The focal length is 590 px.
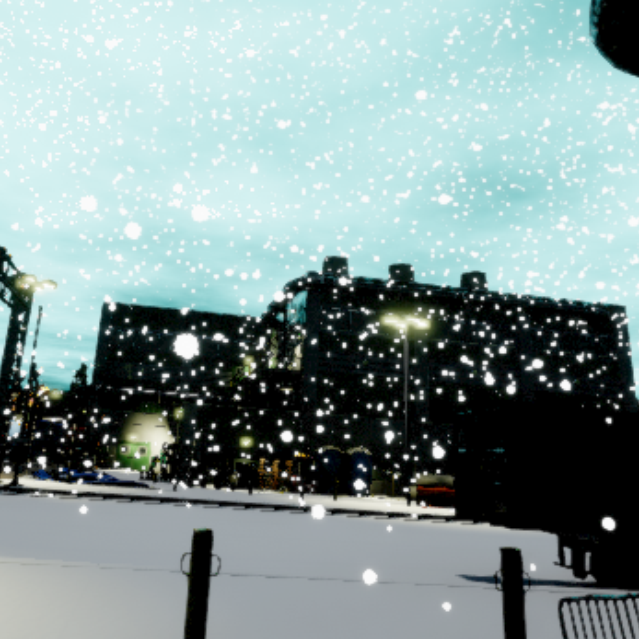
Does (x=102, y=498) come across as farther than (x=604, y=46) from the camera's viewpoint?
Yes

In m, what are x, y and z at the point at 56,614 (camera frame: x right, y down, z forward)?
(-3.07, 3.38, 6.64)

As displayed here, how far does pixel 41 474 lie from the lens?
100 ft

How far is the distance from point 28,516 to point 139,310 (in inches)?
1556

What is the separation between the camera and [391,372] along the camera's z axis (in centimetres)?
4288

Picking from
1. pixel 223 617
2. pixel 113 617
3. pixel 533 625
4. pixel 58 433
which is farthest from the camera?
pixel 58 433

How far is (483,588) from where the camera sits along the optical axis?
10987mm

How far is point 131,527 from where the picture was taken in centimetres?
1641

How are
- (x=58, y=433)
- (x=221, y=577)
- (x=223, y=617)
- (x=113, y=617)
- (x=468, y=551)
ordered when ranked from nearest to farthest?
1. (x=113, y=617)
2. (x=223, y=617)
3. (x=221, y=577)
4. (x=468, y=551)
5. (x=58, y=433)

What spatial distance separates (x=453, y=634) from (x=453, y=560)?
8700 mm

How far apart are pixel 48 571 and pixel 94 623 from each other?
2.83 meters

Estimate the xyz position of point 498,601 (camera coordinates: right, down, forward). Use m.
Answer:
(2.68, 4.38, 10.01)

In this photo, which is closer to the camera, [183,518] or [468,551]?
[468,551]

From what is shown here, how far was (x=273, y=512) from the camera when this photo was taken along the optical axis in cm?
2466

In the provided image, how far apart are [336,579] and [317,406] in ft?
101

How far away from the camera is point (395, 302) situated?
4412 centimetres

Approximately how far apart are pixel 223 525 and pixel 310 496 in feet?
58.4

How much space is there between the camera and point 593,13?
9.27 meters

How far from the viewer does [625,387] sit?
47279 millimetres

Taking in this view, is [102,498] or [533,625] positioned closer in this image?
[533,625]

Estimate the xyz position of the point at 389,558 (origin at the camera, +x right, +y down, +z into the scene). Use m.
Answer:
(1.56, 5.82, 15.19)

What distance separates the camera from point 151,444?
52.5 meters

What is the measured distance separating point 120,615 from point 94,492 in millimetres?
18557
